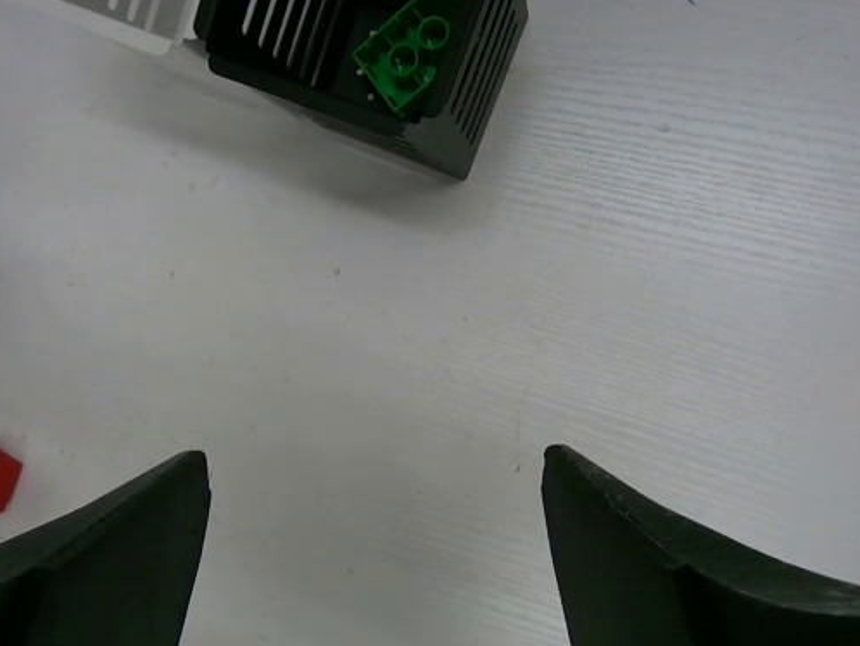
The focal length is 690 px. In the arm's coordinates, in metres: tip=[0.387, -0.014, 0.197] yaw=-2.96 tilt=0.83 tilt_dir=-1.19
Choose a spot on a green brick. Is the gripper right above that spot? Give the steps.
Green brick: at (401, 54)
Going straight down, the gripper lands at: (469, 391)
Error right in the image ~ -0.025 m
Error up in the image ~ 0.145 m
Image right, in the arm's axes = (cos(yaw), sin(yaw)) = (cos(-2.96), sin(-2.96)) = (-0.984, -0.181)
Image up, in the arm's axes = (-sin(yaw), cos(yaw)) = (0.181, -0.984)
Move = error right * image right + error up * image up = -0.025 * (-0.984, -0.181) + 0.145 * (0.181, -0.984) = (0.051, -0.138) m
New position = tip + move = (0.387, -0.014) + (0.051, -0.138) = (0.438, -0.152) m
Distance to move = sqrt(0.051**2 + (-0.138)**2) = 0.147 m
Lined up (within 0.02 m)? 0.147 >= 0.02, so no
